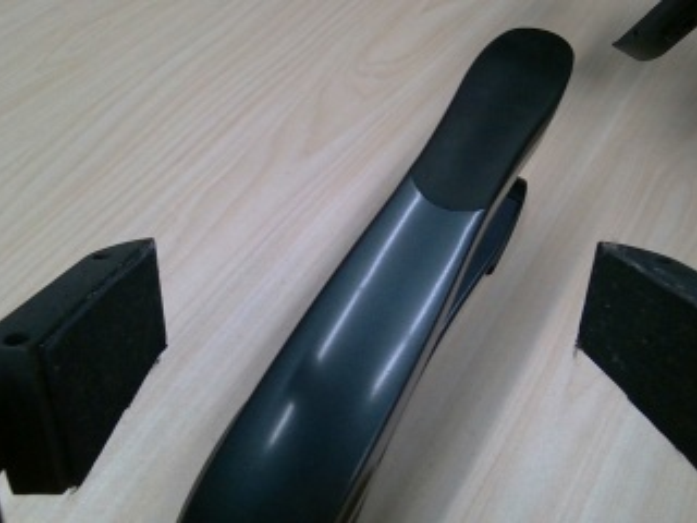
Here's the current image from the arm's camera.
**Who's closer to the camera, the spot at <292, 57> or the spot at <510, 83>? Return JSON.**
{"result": "spot at <510, 83>"}

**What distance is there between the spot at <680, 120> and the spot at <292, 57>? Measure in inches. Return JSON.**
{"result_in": 9.6}

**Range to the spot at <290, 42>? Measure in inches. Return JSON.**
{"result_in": 12.6}

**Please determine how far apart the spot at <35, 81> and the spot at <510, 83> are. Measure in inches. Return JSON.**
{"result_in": 11.7}

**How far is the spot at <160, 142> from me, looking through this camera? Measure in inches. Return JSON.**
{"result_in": 10.8}

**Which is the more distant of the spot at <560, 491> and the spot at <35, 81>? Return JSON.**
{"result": "spot at <35, 81>"}

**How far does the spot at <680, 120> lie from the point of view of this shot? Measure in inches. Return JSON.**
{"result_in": 11.3}

